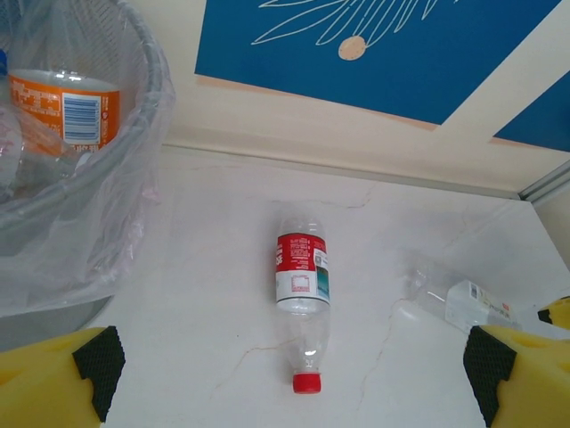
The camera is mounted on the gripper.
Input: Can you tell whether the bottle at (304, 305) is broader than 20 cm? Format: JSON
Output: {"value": false}
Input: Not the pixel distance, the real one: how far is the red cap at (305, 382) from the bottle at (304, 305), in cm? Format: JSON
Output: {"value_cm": 9}
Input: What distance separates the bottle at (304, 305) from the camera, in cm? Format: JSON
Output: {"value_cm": 43}
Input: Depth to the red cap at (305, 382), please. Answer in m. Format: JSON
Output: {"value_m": 0.38}
